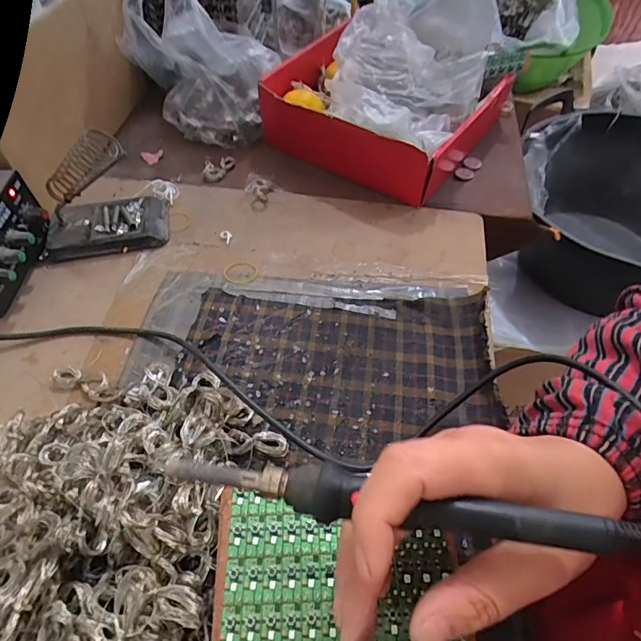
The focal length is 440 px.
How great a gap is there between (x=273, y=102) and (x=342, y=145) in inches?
3.66

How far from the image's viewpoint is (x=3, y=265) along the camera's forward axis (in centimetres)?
36.5

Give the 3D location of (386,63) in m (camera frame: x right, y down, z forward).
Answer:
(0.070, -0.273, 0.472)

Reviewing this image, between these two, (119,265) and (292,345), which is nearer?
(292,345)

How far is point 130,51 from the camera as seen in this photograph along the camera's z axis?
1.662 ft

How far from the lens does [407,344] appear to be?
36.2 cm

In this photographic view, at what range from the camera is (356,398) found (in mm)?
333

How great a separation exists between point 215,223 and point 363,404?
9.52 inches

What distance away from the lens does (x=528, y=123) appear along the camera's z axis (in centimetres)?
70.3

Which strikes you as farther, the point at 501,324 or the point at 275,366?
the point at 501,324

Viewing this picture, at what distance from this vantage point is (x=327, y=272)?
0.41m

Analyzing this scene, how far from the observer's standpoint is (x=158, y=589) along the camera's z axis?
0.24 m

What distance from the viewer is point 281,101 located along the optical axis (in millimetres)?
459

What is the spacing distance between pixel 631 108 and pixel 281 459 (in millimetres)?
1852

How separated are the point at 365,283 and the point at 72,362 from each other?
252mm

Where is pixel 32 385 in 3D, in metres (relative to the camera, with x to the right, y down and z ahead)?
(-0.222, 0.050, 0.343)

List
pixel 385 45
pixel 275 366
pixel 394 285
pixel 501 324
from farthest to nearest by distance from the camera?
pixel 501 324, pixel 385 45, pixel 394 285, pixel 275 366

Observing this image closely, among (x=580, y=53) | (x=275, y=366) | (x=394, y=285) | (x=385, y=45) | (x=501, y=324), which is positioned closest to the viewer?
(x=275, y=366)

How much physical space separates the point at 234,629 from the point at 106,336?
24.5 cm

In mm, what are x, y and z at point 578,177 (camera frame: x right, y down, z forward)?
(451, -250, 777)

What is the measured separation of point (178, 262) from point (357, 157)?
8.07 inches

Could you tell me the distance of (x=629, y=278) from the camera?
0.69m

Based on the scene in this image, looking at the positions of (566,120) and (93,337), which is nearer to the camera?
(93,337)
